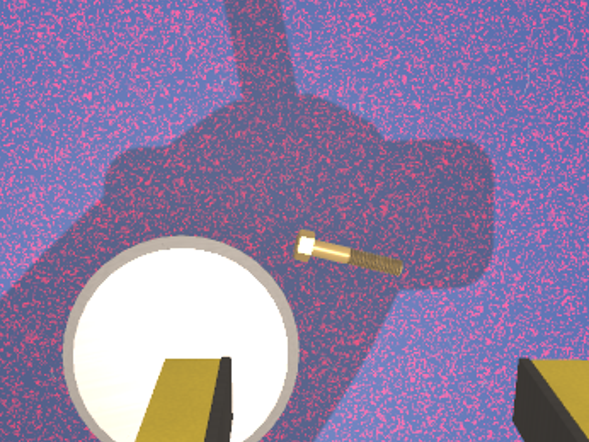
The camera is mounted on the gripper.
<question>Camera distance of the can near 179,320, in meters?</question>
<answer>I'd estimate 0.215 meters.</answer>
<question>Camera distance of point 552,296, in meters?</question>
<answer>I'd estimate 0.344 meters.</answer>
<question>Camera distance of the bolt near 343,254, in meters?</question>
<answer>I'd estimate 0.323 meters.</answer>
